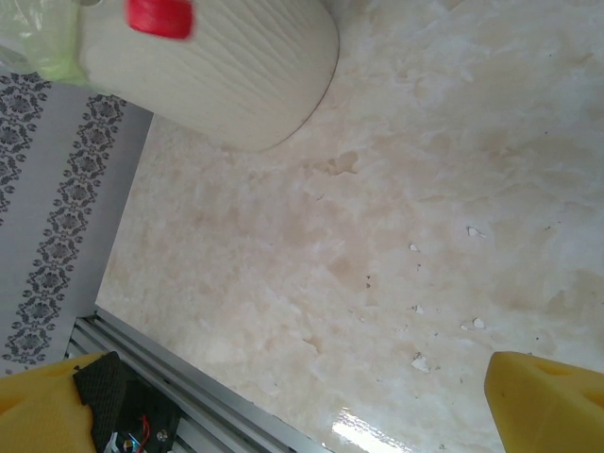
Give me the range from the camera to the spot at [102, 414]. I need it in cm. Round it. 9 cm from the camera.
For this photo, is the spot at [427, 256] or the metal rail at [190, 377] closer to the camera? The spot at [427, 256] is the nearer one.
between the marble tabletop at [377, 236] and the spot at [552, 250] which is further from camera I'd go with the marble tabletop at [377, 236].
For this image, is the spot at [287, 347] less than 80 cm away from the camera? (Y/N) Y.
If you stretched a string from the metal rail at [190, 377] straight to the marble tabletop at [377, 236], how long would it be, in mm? About 319 mm apart.
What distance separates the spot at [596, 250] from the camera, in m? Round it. 0.25 m from the camera.
